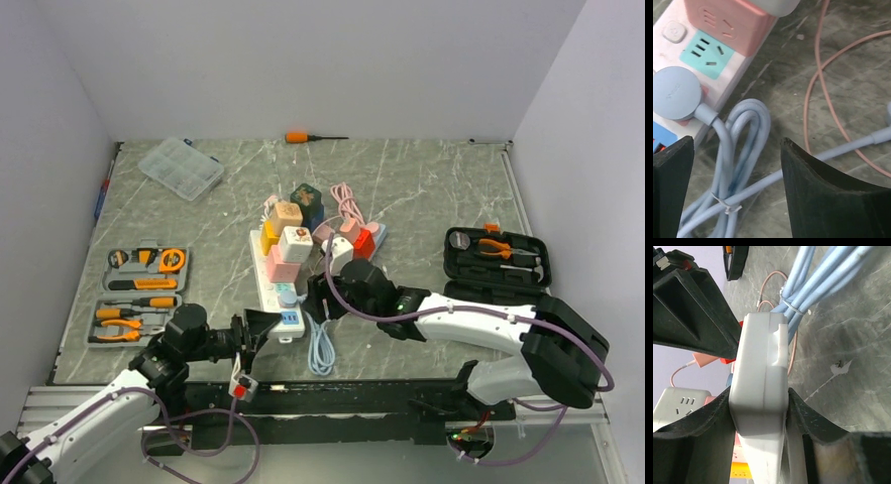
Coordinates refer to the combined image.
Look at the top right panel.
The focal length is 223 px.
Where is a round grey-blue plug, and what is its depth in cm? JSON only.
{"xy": [674, 93], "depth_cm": 14.9}
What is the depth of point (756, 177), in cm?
23.1
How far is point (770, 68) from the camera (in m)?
0.238
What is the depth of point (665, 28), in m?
0.169
